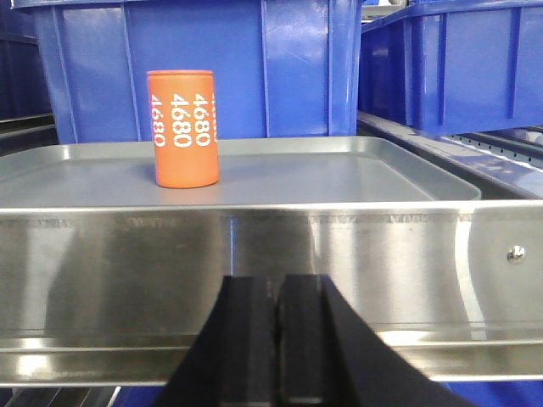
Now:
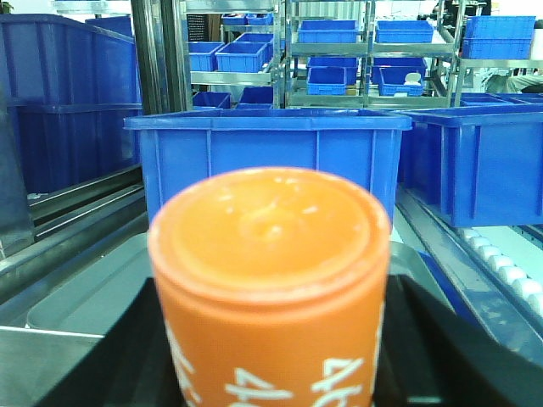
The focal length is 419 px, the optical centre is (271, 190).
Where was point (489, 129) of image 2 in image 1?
[456, 17]
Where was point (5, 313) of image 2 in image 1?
out of view
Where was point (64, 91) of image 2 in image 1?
out of view
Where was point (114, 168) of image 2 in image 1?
[31, 111]
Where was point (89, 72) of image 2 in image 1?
out of view
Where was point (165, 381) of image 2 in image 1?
on the gripper
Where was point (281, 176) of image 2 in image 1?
moved
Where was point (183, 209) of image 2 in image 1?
moved
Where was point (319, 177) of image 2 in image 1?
moved
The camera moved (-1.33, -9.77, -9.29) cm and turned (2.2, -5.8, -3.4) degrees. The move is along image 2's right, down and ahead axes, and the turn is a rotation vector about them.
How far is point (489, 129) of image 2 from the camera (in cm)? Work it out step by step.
Match in image 1: (456, 17)
Lens distortion: small
Corrected for the turn = (456, 17) rotated by (-2.2, 5.8, 3.4) degrees = (516, 40)
Shift in y = 40 - 129 = -89 px
Pixels from centre = 40 - 190 = -150 px
Depth = (focal length * move down - pixels from centre * move ahead) / shift = (419 * (-9.77) - (-150) * (-9.29)) / (-89) = (-4093.63 - 1393.5) / (-89) = -5487.13 / (-89) = 61.7 cm
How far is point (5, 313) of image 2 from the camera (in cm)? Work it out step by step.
Match in image 1: out of view, so can't triangulate
Depth by eye: about 41.0 cm
